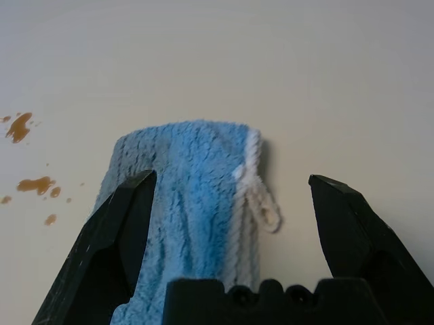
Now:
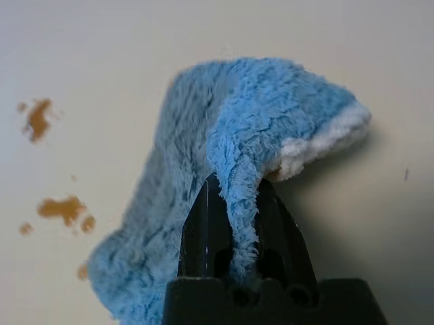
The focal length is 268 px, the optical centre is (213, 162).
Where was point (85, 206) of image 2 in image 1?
[54, 182]
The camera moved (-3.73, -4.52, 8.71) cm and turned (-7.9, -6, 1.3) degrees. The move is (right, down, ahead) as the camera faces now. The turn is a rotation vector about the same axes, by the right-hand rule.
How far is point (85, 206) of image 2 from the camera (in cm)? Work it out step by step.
Match in image 1: (54, 182)
Lens distortion: small
With the camera's turn undone = (54, 182) rotated by (7.9, 6, -1.3) degrees = (90, 148)
Parallax in y = 148 − 206 = -58 px
Pixels from centre = 148 − 162 = -14 px
Depth = (focal length × move down − pixels from centre × move ahead) / parallax = (268 × (-4.52) − (-14) × 8.71) / (-58) = (-1211.36 − (-121.94)) / (-58) = -1089.42 / (-58) = 18.8 cm
